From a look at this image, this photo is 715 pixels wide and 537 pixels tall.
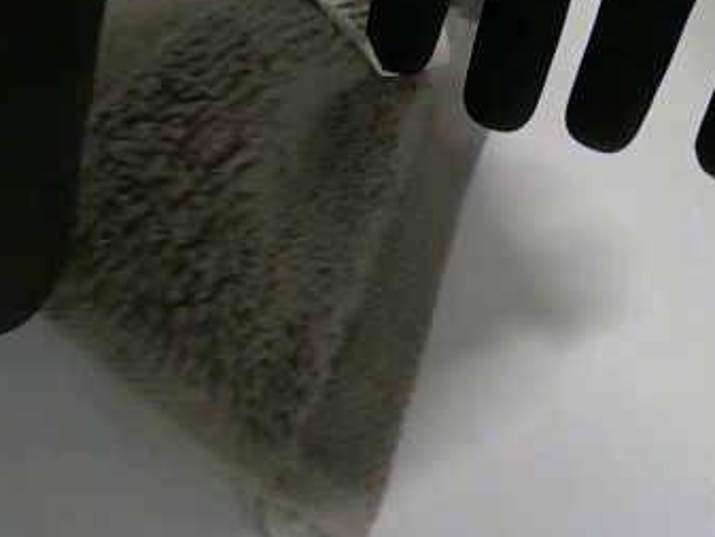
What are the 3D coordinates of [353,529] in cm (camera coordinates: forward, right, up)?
(13.5, -0.1, -4.2)

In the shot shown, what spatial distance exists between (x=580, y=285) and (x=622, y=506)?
5.3 cm

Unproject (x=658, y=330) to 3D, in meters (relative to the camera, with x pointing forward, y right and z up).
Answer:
(0.211, 0.078, -0.016)

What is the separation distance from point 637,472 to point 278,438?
0.089 meters

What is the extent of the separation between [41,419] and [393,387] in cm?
6.1

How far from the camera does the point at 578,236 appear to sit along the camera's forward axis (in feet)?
0.682

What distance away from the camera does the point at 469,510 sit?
149 mm

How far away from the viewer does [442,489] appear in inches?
5.83

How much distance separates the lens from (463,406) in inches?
6.28

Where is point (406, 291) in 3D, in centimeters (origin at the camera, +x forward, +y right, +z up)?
(16.4, 1.0, -0.5)

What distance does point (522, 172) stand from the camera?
0.677ft

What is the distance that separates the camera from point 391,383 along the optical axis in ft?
0.499

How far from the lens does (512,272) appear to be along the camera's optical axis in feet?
0.608

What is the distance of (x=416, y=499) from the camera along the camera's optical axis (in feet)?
0.473

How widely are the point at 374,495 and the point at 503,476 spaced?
0.099 ft

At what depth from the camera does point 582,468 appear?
0.558ft

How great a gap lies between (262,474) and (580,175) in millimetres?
134

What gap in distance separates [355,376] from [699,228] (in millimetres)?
158
